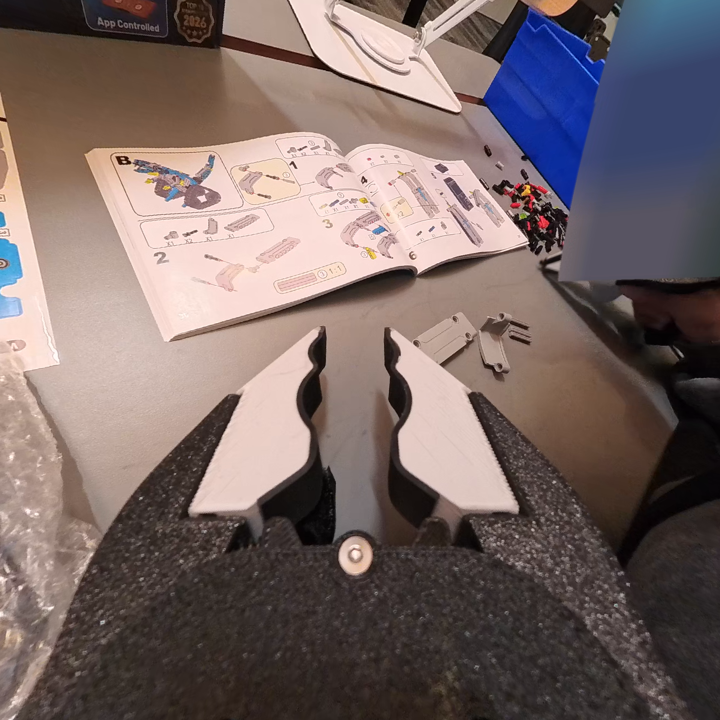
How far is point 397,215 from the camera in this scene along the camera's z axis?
0.25m

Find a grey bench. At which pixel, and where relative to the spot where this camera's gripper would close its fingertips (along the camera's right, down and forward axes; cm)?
[117, 389], offset (-10.7, 2.8, -2.0)

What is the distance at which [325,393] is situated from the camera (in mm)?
172

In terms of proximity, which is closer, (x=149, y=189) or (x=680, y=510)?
(x=149, y=189)

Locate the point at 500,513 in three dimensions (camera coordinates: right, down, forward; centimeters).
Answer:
(2.9, 3.2, 6.3)

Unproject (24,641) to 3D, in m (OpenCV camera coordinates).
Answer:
(-0.077, 0.065, 0.070)

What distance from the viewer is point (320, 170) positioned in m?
0.22

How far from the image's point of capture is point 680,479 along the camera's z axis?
248mm

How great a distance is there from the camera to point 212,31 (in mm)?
247

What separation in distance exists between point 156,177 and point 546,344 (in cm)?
32.5

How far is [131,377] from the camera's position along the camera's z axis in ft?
0.45

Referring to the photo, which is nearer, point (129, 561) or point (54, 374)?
point (129, 561)

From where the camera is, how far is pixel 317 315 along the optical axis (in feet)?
0.63

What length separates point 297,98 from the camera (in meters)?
0.28

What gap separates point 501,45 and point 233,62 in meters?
1.35

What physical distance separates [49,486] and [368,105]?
0.41m

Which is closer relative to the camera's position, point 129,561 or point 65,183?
point 129,561

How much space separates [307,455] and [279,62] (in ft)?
1.27

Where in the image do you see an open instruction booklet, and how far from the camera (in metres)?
(272, 226), 0.193 metres
